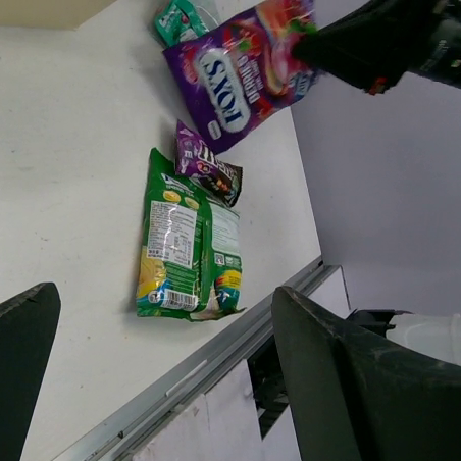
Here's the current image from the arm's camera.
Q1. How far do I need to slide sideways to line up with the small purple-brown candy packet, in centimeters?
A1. 4.9 cm right

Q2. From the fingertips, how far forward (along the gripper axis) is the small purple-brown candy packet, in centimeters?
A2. about 26.6 cm

